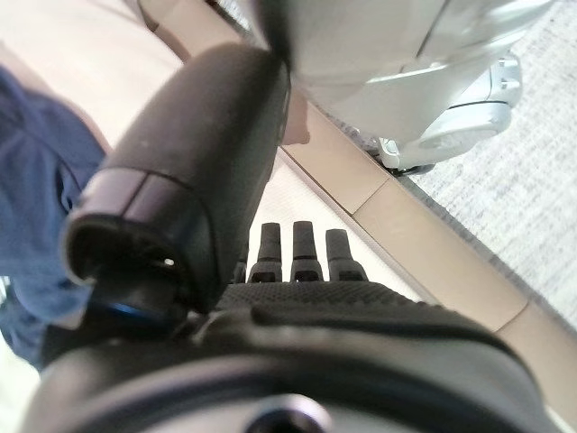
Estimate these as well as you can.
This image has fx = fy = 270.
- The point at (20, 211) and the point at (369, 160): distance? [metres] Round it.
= 0.37
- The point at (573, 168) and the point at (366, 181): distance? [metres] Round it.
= 0.40
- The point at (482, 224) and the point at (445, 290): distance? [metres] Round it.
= 0.25
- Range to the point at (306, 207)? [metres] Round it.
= 0.33
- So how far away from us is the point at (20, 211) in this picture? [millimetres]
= 213
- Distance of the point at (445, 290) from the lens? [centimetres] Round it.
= 34
